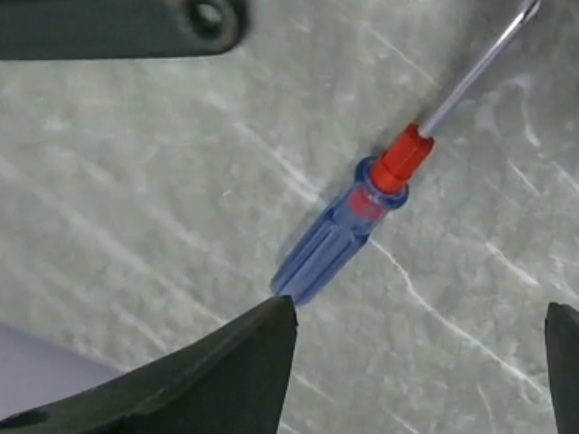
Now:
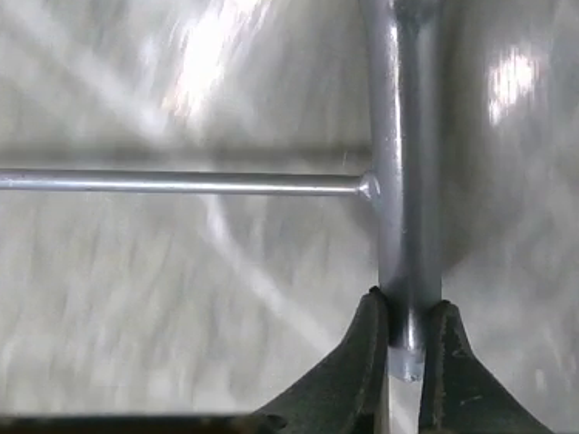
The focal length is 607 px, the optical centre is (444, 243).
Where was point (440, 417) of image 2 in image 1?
on the gripper
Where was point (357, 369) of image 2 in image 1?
on the gripper
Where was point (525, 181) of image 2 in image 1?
out of view
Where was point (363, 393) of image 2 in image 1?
on the gripper
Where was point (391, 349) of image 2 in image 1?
on the gripper
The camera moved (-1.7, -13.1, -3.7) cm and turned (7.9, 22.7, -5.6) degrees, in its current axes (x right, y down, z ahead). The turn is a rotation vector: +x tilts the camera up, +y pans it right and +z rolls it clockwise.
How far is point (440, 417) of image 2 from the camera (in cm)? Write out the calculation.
In image 1: it moves with the camera, so can't triangulate
Estimated depth ≈ 7.9 cm
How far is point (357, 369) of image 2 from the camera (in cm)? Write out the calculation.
In image 1: it moves with the camera, so can't triangulate
Estimated depth ≈ 9.8 cm
